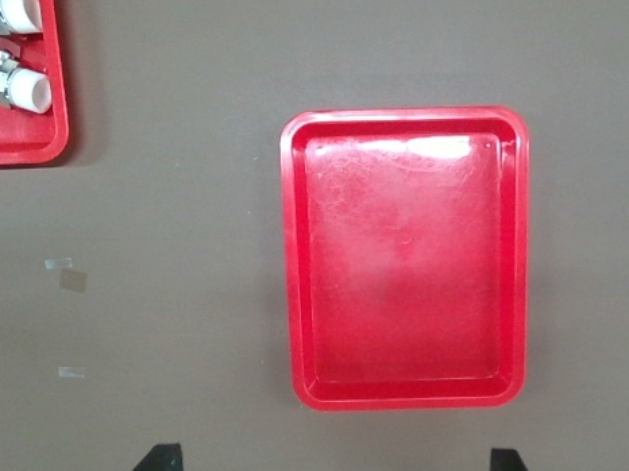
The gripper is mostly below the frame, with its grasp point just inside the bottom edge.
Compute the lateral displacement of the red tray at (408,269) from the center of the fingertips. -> 5.2 cm right
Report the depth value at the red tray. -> 60.1 cm
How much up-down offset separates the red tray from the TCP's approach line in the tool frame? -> 0.9 cm up
